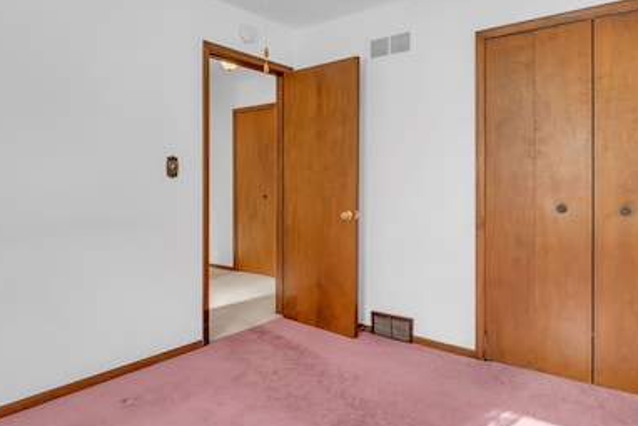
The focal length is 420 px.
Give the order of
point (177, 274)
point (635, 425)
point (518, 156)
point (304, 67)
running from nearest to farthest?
point (635, 425) < point (518, 156) < point (177, 274) < point (304, 67)

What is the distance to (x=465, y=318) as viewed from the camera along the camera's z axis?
2.91 metres

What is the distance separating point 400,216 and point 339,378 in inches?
48.2

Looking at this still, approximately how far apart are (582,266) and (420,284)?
109 cm

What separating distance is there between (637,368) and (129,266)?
9.98 ft

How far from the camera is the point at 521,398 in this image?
2342mm

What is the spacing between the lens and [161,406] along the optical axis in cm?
242

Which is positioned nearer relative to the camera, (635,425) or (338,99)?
(635,425)

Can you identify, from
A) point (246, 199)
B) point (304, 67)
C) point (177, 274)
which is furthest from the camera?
point (246, 199)

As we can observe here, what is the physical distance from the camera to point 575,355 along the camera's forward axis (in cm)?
248

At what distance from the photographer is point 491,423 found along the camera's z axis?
2119 millimetres

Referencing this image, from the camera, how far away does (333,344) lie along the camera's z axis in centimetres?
320

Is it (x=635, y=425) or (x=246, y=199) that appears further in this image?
(x=246, y=199)

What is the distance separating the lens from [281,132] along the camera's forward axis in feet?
12.5

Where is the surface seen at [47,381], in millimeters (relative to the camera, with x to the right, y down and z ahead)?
(-1468, 906, 2534)

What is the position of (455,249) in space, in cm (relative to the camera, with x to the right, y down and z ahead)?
(96, 24, 292)

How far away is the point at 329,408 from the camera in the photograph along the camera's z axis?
231 cm

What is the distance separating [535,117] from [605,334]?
1325mm

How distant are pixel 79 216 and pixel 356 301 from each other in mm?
1920

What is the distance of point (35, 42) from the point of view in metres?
2.37

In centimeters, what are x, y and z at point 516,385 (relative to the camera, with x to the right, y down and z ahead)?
(117, 99, 249)

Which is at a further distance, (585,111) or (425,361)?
(425,361)

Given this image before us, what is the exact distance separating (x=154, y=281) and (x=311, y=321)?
51.2 inches
